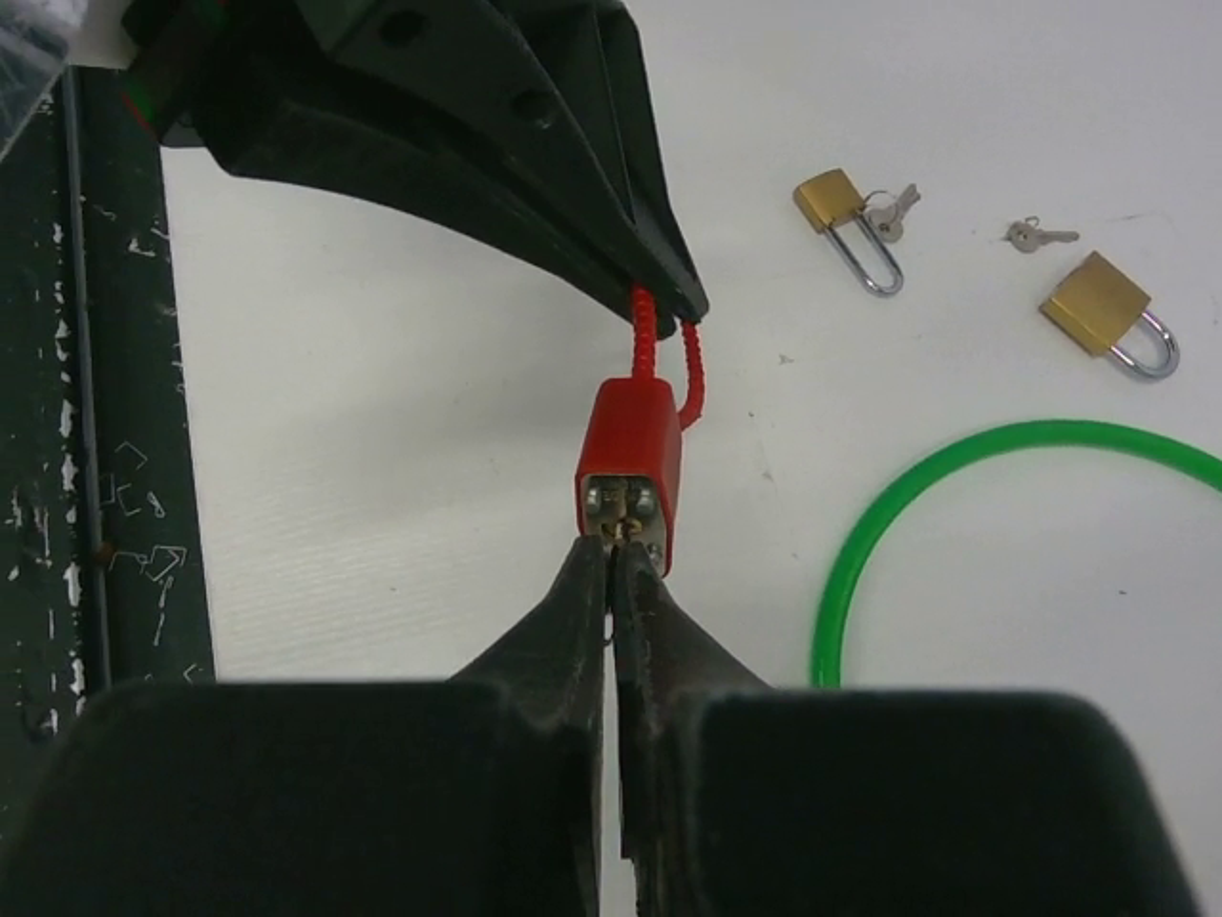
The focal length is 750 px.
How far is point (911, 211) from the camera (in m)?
0.403
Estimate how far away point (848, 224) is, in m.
0.392
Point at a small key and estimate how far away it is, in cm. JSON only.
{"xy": [1024, 234], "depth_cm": 40.6}
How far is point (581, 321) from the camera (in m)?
0.351
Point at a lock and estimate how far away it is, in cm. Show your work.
Location: (1096, 304)
Edges: (1066, 277), (1171, 371)
Size in the image = sqrt((1171 - 1066)^2 + (371 - 277)^2) = 141 px
True size ≈ 7.2 cm
Depth = focal length * true size / size in the image = 750 * 7.2 / 141 = 38.3 cm
